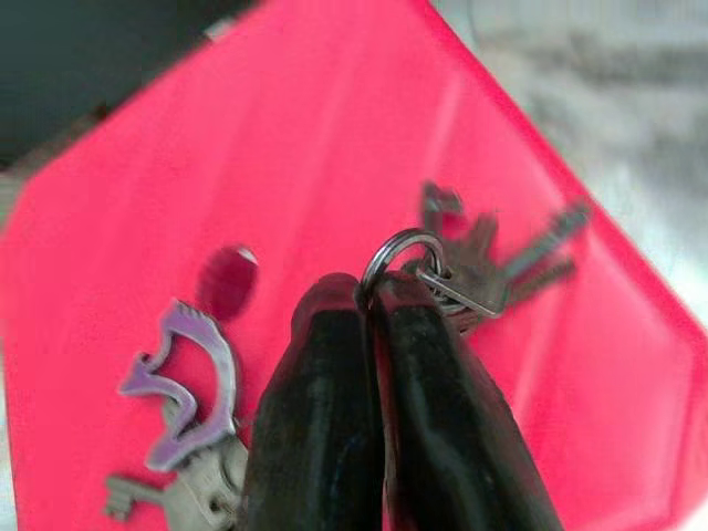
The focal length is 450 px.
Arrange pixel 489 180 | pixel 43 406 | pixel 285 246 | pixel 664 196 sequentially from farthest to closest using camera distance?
pixel 664 196 → pixel 43 406 → pixel 285 246 → pixel 489 180

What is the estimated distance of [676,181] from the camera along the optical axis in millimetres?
522

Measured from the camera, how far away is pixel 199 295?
0.177 metres

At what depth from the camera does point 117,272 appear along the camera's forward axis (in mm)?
197

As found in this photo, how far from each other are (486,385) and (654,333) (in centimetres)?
7.4

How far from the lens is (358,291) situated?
0.085m

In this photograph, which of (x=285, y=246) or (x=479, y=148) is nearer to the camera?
(x=479, y=148)

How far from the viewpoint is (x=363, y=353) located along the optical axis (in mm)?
65

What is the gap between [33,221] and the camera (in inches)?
9.14

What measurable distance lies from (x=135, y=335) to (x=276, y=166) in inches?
3.52

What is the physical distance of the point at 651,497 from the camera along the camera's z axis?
0.102m

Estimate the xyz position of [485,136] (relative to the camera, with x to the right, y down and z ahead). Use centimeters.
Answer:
(4.2, -3.9, 14.4)

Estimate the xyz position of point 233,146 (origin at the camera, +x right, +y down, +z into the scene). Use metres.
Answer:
(-0.051, -0.047, 0.190)

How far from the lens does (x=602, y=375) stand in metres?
0.110

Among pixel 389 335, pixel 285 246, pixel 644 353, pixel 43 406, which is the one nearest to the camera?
pixel 389 335

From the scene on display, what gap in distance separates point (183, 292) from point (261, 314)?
0.040 m

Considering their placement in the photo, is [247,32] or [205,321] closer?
[205,321]

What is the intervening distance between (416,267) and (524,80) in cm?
60.8

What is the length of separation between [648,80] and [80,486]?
68.4 cm

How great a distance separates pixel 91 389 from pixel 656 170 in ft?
1.985

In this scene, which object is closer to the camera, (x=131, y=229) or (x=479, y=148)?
(x=479, y=148)

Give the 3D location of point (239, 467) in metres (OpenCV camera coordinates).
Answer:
(-0.037, 0.068, 0.143)

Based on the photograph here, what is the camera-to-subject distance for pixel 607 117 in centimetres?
57.0
